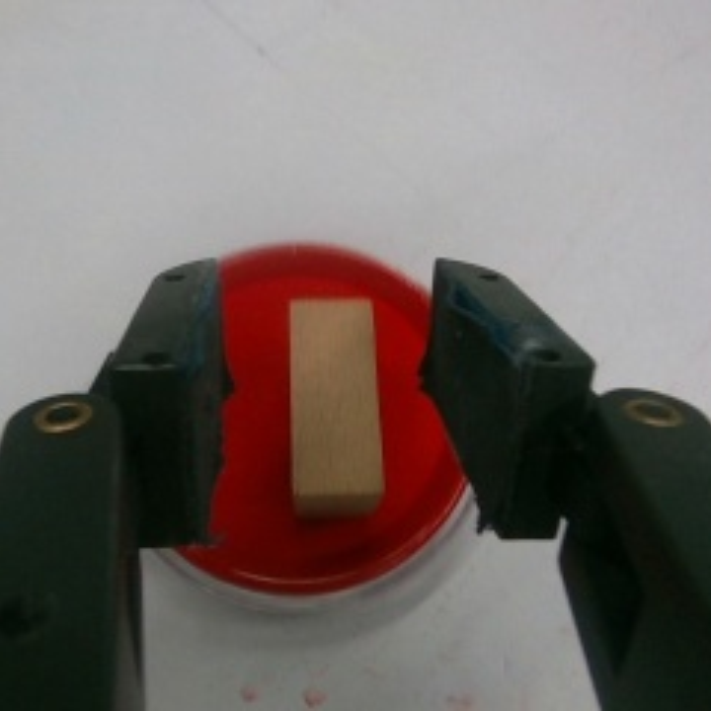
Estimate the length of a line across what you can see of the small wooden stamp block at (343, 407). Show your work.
Actual span: about 1.5 cm
Edges: (293, 409), (379, 407)
Span in pixels = sqrt((379 - 293)^2 + (409 - 407)^2) = 86 px
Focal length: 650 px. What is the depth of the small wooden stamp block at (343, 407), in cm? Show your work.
Depth = focal length * actual span / span in pixels = 650 * 1.5 / 86 = 11.3 cm
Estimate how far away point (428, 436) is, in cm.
13.2
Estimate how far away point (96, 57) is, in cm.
19.7
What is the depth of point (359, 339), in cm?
11.5
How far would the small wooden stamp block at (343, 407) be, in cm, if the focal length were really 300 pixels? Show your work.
Depth = focal length * actual span / span in pixels = 300 * 1.5 / 86 = 5.2 cm
